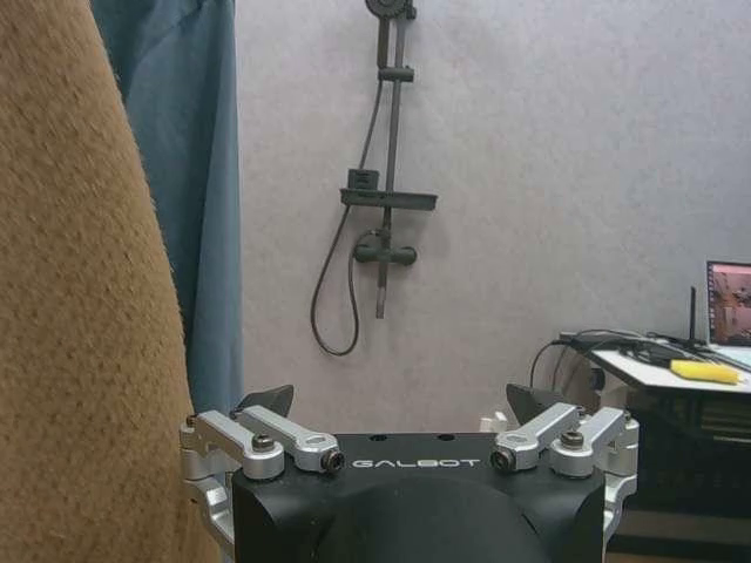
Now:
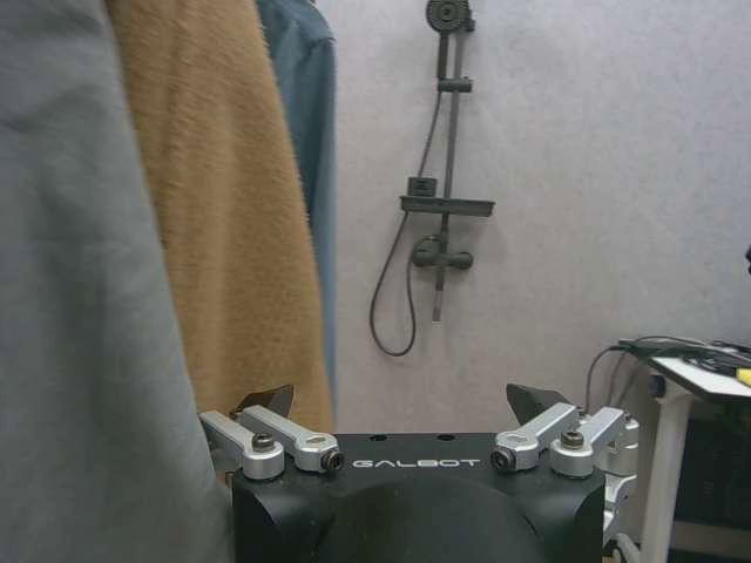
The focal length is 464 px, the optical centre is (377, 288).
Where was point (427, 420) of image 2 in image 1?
[372, 420]
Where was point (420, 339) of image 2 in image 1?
[364, 337]
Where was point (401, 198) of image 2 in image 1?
[342, 191]
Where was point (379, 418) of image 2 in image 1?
[322, 419]
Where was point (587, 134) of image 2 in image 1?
[528, 128]
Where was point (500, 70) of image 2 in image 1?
[442, 61]
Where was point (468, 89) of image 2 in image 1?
[410, 79]
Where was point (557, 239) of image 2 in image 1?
[500, 234]
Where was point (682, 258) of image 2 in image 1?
[618, 252]
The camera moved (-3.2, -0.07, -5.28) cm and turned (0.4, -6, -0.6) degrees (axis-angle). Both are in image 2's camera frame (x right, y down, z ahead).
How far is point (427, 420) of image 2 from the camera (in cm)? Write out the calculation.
In image 1: (372, 420)
Lens distortion: small
Corrected for the turn = (372, 420) rotated by (-0.4, 6, 0.6) degrees = (419, 424)
Shift in x = 419 − 427 = -8 px, too small to triangulate
Depth ≈ 155.1 cm
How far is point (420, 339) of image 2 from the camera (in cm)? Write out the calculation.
In image 1: (364, 337)
Lens distortion: small
Corrected for the turn = (364, 337) rotated by (-0.4, 6, 0.6) degrees = (412, 341)
Shift in x = 412 − 420 = -8 px, too small to triangulate
Depth ≈ 152.6 cm
